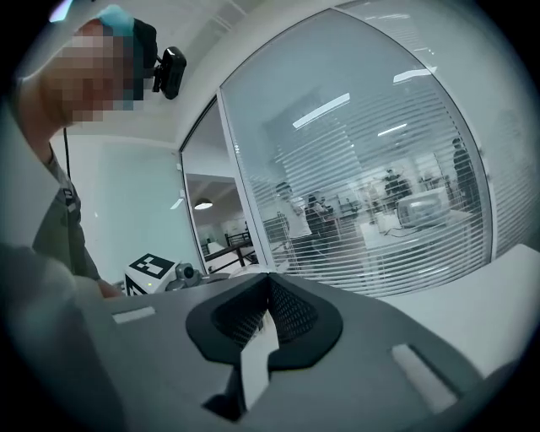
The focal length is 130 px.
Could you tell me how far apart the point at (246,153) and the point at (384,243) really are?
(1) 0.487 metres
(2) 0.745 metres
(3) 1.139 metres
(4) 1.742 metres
(2) 0.745 metres
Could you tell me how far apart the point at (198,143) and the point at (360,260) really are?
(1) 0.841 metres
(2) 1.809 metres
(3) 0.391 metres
(2) 1.809 metres
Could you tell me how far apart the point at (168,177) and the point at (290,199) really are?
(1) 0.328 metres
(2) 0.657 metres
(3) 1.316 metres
(3) 1.316 metres
